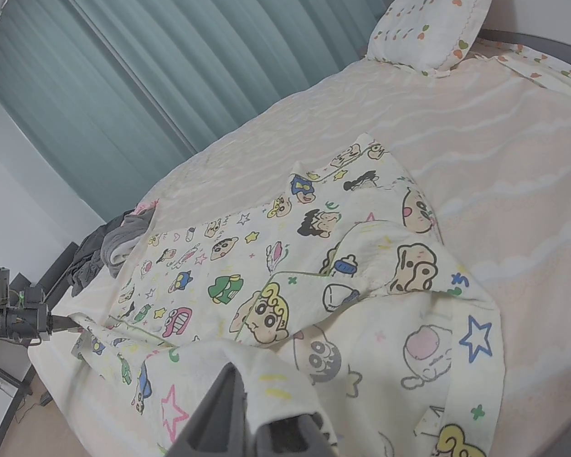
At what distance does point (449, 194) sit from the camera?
0.698ft

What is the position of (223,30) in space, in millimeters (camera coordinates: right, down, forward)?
(-324, -1213, 1157)

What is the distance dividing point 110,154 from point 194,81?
105.7 cm

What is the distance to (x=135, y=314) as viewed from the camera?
1.078 ft

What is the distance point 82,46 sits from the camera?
1092mm

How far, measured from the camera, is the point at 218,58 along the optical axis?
126.7 cm

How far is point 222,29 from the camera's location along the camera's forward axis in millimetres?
1153

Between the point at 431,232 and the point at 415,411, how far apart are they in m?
0.13

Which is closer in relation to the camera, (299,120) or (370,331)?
(370,331)

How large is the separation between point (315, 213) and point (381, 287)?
0.13 meters

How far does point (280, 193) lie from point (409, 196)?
0.740 feet

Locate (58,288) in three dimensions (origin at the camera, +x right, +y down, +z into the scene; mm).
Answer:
(-2219, 586, 1609)

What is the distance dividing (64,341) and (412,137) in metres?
0.91

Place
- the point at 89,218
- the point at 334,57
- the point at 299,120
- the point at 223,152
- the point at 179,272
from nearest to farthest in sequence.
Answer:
1. the point at 179,272
2. the point at 299,120
3. the point at 223,152
4. the point at 334,57
5. the point at 89,218

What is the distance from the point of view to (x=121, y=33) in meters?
1.10

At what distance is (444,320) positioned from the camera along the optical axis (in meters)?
0.13

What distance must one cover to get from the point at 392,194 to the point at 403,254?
6.8 centimetres

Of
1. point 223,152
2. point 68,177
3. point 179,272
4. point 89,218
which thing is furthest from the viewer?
point 89,218

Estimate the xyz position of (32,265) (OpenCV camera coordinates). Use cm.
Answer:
(-252.3, 35.6, 150.7)

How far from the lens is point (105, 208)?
2105mm

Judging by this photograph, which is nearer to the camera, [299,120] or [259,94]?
[299,120]

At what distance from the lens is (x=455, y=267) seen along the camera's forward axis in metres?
0.14
